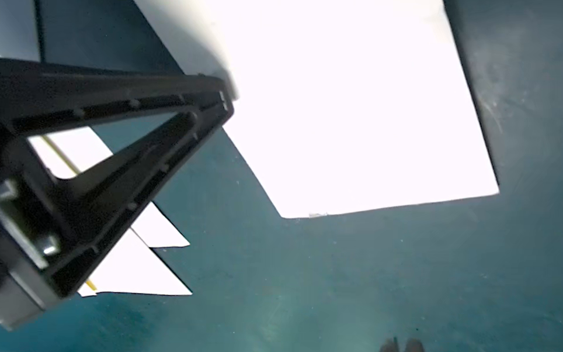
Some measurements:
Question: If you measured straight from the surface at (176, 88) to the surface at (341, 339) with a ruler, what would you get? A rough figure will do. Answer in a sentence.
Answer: The 3D distance between the surface at (176, 88) and the surface at (341, 339) comes to 19 centimetres.

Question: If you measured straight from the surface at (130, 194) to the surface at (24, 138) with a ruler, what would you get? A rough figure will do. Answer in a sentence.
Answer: The 3D distance between the surface at (130, 194) and the surface at (24, 138) comes to 3 centimetres.

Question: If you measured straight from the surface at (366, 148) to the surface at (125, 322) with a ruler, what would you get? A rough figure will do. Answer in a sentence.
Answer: The 3D distance between the surface at (366, 148) and the surface at (125, 322) comes to 31 centimetres.

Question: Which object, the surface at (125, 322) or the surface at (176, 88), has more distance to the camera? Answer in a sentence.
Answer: Of the two, the surface at (125, 322) and the surface at (176, 88), the farther is the surface at (125, 322).

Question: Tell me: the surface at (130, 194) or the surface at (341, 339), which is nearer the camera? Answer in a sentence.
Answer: Of the surface at (130, 194) and the surface at (341, 339), the lower depth value goes to the surface at (130, 194).

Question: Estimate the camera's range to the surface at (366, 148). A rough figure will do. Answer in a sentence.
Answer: Along the camera's viewing axis, the surface at (366, 148) is 15 centimetres out.

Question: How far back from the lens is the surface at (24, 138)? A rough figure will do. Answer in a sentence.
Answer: The surface at (24, 138) sits 13 centimetres from the camera.

